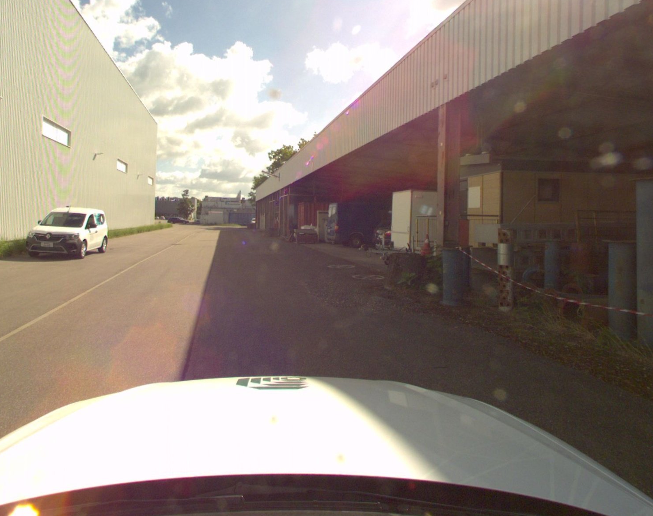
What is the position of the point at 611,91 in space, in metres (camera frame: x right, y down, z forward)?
(7.55, -4.51, 12.46)

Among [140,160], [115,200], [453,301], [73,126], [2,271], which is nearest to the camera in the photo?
[453,301]

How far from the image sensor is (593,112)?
14671mm

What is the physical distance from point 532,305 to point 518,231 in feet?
4.56

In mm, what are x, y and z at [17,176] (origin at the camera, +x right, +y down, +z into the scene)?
(-14542, -3701, 17911)

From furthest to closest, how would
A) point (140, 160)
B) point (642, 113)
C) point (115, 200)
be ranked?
point (140, 160) → point (115, 200) → point (642, 113)

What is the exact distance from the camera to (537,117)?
1511 cm

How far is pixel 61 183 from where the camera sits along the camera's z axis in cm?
2326

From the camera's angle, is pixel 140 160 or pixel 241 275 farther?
pixel 140 160

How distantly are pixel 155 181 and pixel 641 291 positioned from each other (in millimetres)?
58825

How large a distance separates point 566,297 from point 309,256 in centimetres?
1137

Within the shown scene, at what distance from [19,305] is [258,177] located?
65.7 m

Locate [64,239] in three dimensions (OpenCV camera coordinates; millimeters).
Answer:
(-8844, -572, 13286)

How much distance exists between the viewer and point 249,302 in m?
7.57

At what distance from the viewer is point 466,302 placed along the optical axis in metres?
7.99

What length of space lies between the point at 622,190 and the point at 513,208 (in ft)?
9.39

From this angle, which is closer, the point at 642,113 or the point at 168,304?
the point at 168,304

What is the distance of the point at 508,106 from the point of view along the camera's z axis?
47.9 feet

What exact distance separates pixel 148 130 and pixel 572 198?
49.8m

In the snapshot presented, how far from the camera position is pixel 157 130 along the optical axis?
55877 millimetres

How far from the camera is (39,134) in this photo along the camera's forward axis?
19950 mm

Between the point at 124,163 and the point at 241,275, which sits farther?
the point at 124,163

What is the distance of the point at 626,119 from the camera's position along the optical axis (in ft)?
49.9
